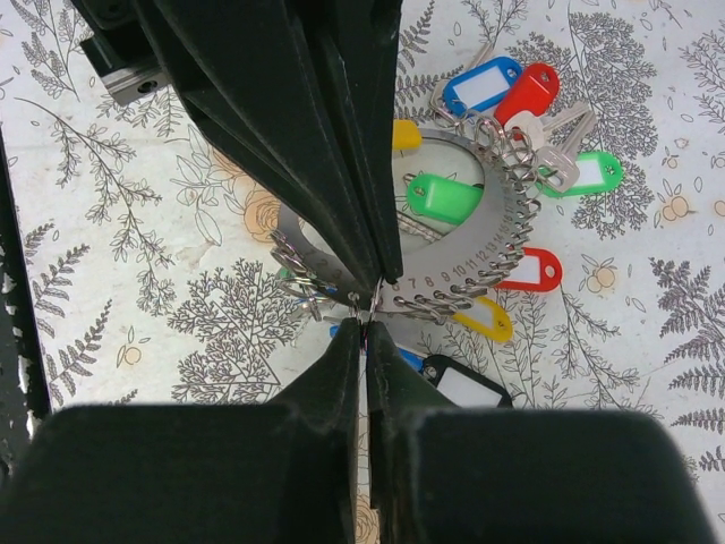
How much do the fingers need to go left or right to get in line with the red key at (535, 90) in centimeters? No need to be exact.

9 cm right.

the yellow key at (406, 135) or the green key at (436, 197) closer to fingers

The green key.

From the tips of the fingers, how far forward along the approach axis is the red key at (535, 90) in centimeters? No need to be exact.

14 cm.

